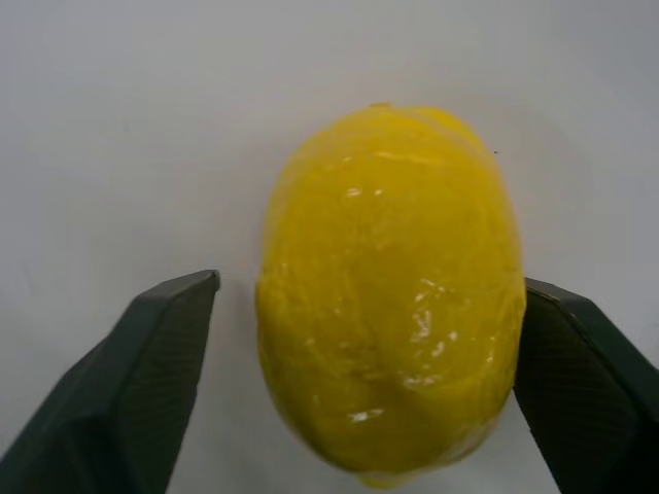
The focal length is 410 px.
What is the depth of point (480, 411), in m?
0.07
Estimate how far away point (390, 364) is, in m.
0.06
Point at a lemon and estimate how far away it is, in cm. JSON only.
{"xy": [390, 292], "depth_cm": 6.4}
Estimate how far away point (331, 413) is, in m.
0.07
